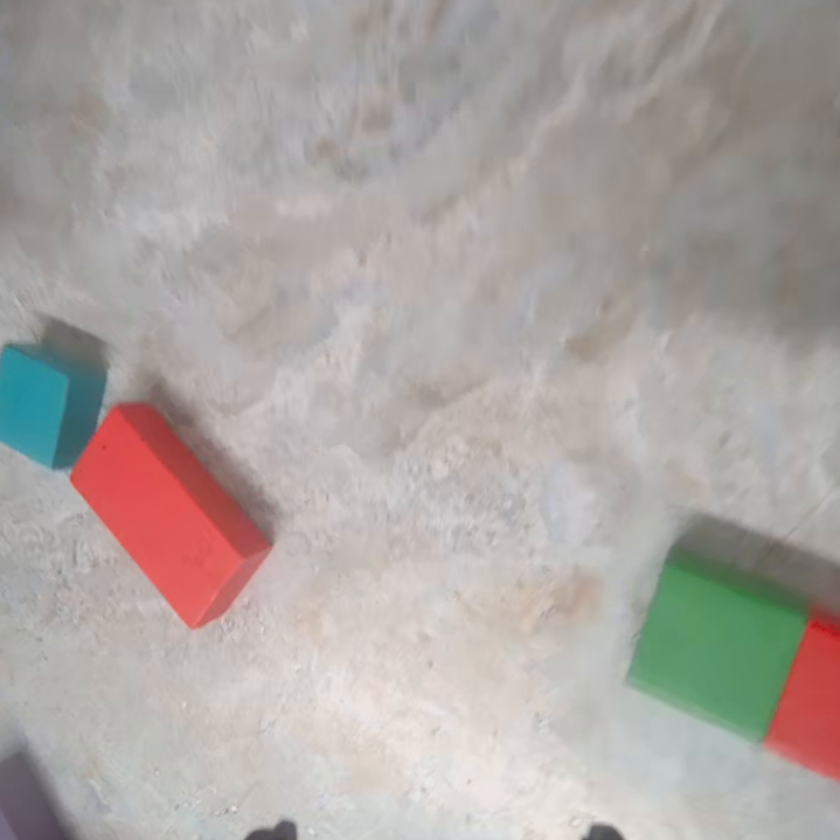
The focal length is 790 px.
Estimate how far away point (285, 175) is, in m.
0.231
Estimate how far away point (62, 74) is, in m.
0.263
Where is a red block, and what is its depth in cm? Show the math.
Position in the image: (147, 485)
Endpoints: (99, 428), (236, 593)
Size in the image = sqrt((236 - 99)**2 + (593 - 428)**2) = 214 px
Physical size ~ 6.4 cm
Distance from the camera = focal length * physical size / size in the image = 790 * 6.4 / 214 = 23.6 cm
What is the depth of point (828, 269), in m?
0.177
